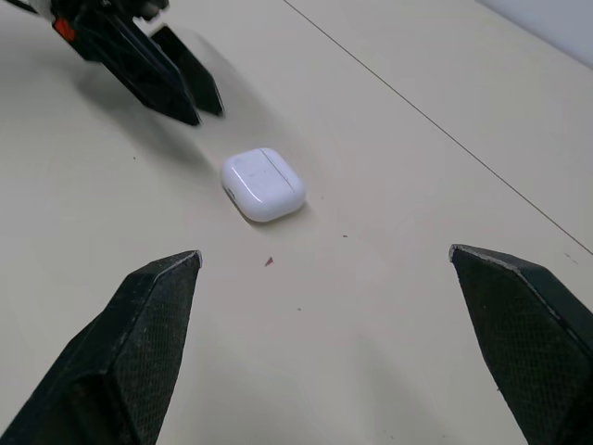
camera depth of the spot at (x=311, y=240): 22.2 cm.
more distant: the spot at (x=89, y=45) or the spot at (x=345, y=404): The spot at (x=89, y=45).
Distance (the spot at (x=134, y=51), the spot at (x=211, y=201)): 9.4 cm.
depth at the spot at (x=202, y=217): 21.6 cm.
the spot at (x=186, y=56) depth estimate: 25.6 cm.
